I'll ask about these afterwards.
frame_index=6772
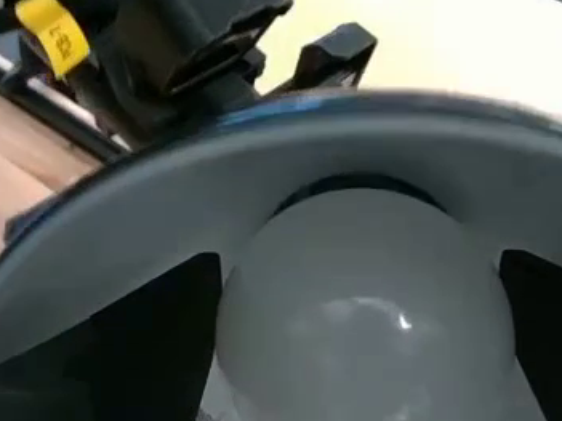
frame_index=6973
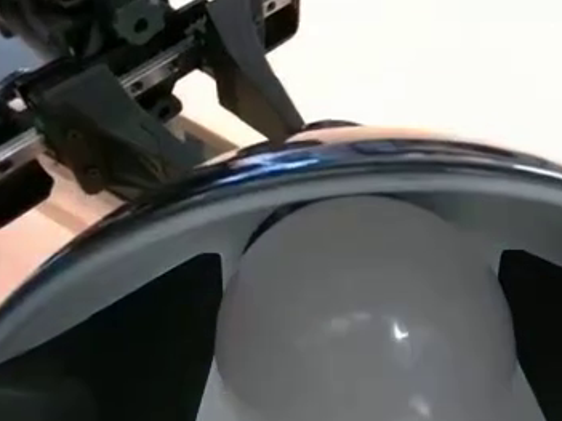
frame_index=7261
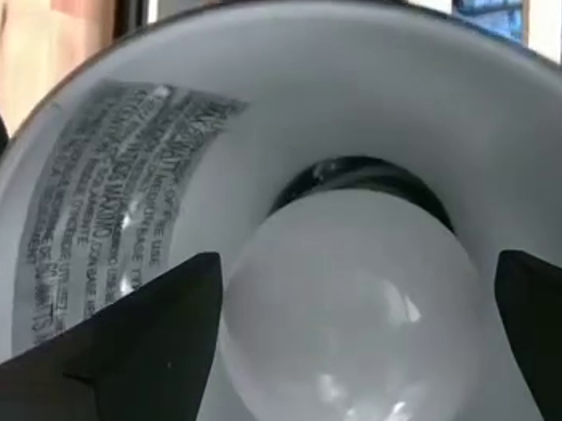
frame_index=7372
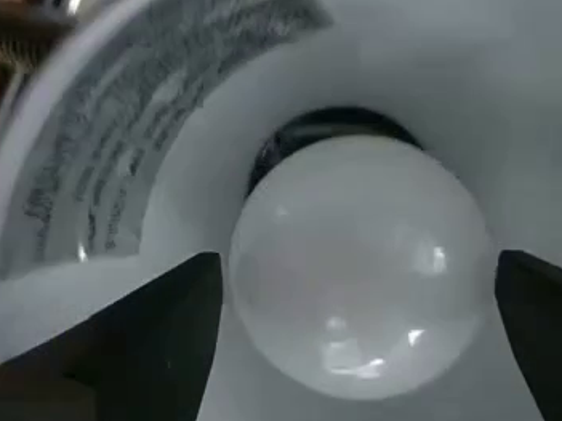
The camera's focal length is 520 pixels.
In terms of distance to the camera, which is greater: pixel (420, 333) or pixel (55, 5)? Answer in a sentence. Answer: Pixel (55, 5) is further.
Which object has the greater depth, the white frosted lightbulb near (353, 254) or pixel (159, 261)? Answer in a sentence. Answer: Pixel (159, 261) is more distant.
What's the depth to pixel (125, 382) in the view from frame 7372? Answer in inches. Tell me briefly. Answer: 2.6 inches.
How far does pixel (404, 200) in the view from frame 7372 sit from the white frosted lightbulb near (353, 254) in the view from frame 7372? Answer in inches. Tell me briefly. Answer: 0.6 inches
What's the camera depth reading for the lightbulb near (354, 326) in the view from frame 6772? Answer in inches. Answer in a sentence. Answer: The camera is 3.6 inches from the lightbulb near (354, 326) in the view from frame 6772.
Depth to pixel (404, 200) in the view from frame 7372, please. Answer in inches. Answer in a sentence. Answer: I'd estimate 4.2 inches.
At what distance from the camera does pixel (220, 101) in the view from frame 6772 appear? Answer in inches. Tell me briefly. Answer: 8.1 inches.
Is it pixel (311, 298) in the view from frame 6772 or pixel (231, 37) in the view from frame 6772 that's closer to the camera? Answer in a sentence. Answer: The closer one is pixel (311, 298) in the view from frame 6772.
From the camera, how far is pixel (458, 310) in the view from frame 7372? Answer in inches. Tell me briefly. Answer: Depth: 4.1 inches.
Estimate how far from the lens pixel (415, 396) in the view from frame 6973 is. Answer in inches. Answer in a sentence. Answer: It's 3.6 inches away.
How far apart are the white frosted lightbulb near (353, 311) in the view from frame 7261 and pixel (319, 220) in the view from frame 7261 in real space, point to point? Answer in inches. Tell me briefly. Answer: Roughly 0.8 inches.
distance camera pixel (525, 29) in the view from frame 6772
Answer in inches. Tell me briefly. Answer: 34.0 inches or so.
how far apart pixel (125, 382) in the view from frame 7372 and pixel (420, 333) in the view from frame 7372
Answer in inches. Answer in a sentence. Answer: It comes to 2.4 inches.
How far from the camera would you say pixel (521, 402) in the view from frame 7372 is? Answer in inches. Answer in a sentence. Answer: It's roughly 4.7 inches from the lens.
